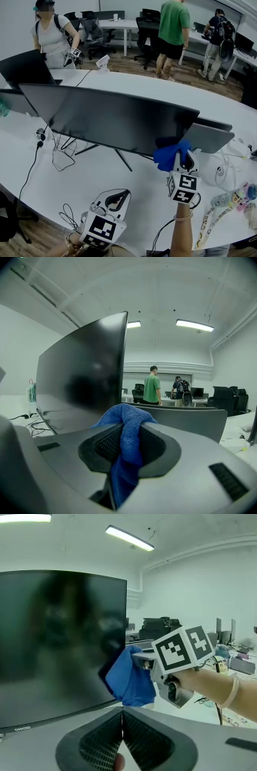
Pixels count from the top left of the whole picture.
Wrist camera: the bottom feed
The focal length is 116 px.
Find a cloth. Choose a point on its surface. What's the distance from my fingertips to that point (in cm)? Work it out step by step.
Where the fingertips would meet: at (128, 704), depth ≈ 11.0 cm
Cloth: at (129, 676), depth ≈ 29.7 cm
Ahead = object depth - fingertip depth = 29.7 - 11.0 = 18.7 cm
Right of the fingertips ≈ 1.5 cm
Down from the fingertips ≈ 1.1 cm
Straight-line distance = √(ahead² + right² + down²) = √(18.7² + 1.5² + 1.1²) = 18.8 cm
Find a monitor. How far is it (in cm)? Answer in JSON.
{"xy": [15, 648], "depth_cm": 17.8}
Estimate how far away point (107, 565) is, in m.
2.854
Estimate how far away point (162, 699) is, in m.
0.496
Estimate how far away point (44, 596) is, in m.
0.188
